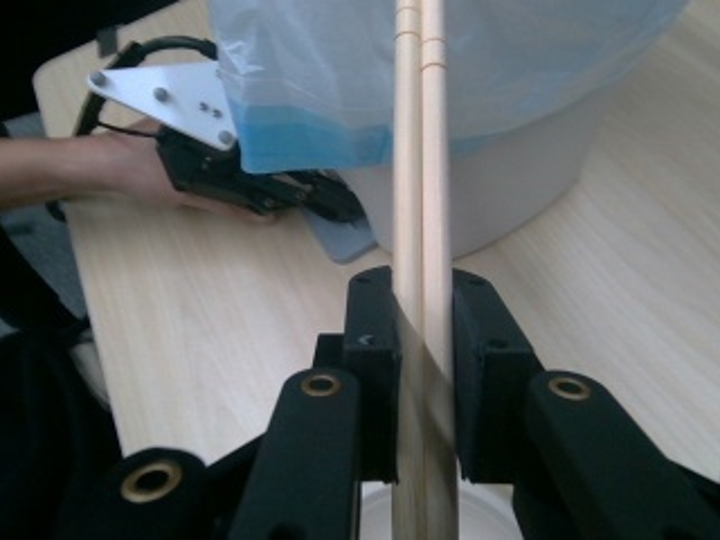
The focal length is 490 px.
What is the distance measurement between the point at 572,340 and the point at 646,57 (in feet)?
0.852

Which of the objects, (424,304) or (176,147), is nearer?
(424,304)

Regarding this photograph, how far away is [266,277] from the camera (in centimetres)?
36.2

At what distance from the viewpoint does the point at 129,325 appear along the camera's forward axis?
0.361 metres

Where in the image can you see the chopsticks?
[421, 169]

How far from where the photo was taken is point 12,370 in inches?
17.74

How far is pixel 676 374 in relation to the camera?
28.5cm

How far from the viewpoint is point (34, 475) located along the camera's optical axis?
0.367 meters

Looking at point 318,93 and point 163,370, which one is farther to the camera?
point 163,370

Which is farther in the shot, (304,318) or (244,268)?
(244,268)

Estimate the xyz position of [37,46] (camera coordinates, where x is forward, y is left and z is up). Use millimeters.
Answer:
(1110, 732, 508)

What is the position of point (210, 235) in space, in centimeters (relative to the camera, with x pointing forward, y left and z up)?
(38.8, 11.8, 2.8)

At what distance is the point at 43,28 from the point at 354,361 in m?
1.342

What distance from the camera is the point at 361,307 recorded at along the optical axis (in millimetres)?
91

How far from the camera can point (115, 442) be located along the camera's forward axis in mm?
421

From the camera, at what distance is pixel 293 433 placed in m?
0.061

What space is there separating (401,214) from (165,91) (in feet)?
0.611

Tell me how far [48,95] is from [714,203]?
599 mm
